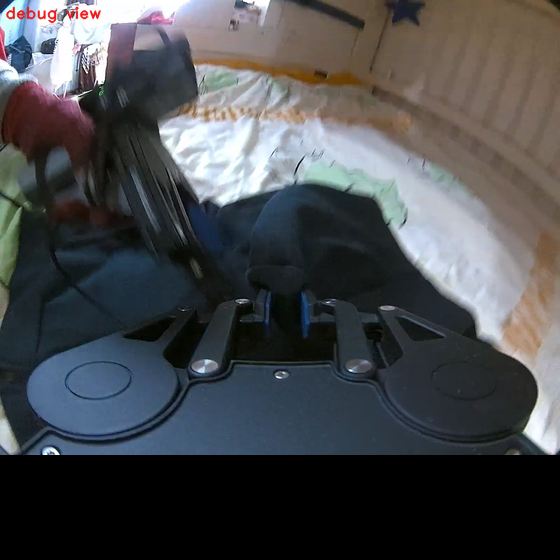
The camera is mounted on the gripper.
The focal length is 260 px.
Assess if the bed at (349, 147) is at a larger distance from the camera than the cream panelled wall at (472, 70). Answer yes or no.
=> No
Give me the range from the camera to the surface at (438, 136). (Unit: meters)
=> About 1.021 m
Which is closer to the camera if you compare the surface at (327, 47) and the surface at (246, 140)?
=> The surface at (246, 140)
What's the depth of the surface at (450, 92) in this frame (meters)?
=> About 0.930 m
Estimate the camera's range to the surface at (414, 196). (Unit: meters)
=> About 0.533 m
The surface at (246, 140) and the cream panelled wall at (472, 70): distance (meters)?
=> About 1.137 m
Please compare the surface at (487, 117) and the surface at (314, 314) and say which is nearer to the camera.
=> The surface at (314, 314)
